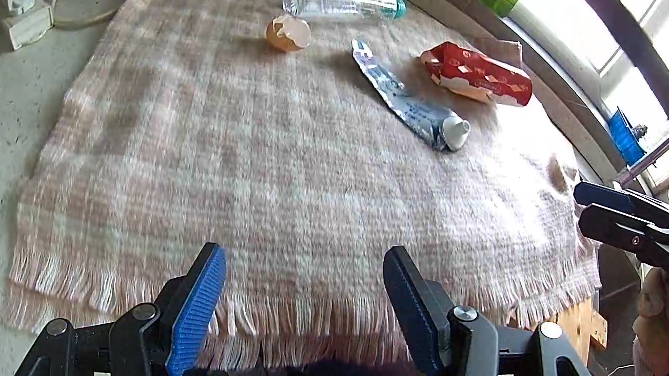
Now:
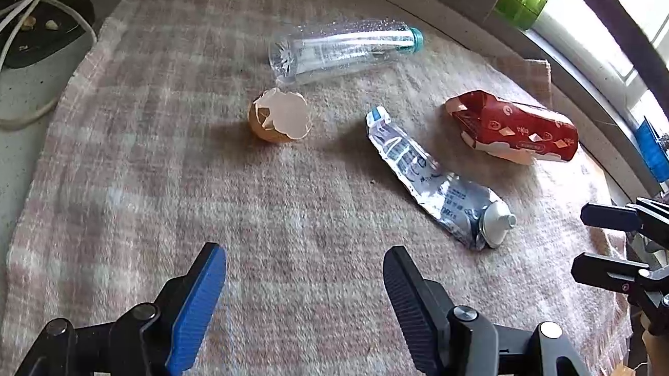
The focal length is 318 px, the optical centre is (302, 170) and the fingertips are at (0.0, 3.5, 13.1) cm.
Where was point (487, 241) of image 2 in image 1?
[447, 143]
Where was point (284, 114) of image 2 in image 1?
[293, 29]
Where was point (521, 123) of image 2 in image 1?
[478, 65]
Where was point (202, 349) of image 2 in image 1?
[216, 164]
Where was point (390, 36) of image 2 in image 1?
out of view
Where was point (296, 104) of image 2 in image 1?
[302, 26]
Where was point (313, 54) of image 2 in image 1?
[316, 6]
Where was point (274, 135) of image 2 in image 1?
[284, 41]
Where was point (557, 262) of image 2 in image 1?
[514, 180]
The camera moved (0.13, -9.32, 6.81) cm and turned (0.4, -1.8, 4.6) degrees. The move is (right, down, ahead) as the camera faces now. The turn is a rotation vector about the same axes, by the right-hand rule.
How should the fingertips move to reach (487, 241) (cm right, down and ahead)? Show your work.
Same point in image 1: (447, 143)
Lens distortion: too large to triangulate
Depth by eye: about 21.4 cm
Right of the camera: about 14.5 cm
Down from the camera: about 5.5 cm
Offset = (right, down, depth) - fingertips = (14.5, 5.5, 21.4) - (0.0, 3.5, 13.1) = (14.5, 2.0, 8.3) cm
Would the fingertips close on that exact spot? no
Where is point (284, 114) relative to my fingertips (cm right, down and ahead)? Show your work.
Same point in image 1: (293, 29)
Lens distortion: too large to triangulate
Depth by eye: about 21.8 cm
Right of the camera = (x - centre x) * depth / focal length = (284 - 302) * 21.8 / 318 = -1.2 cm
Down from the camera = (y - centre y) * depth / focal length = (114 - 170) * 21.8 / 318 = -3.8 cm
Offset = (right, down, depth) - fingertips = (-1.2, -3.8, 21.8) - (0.0, 3.5, 13.1) = (-1.2, -7.3, 8.7) cm
Would the fingertips close on that exact spot? no
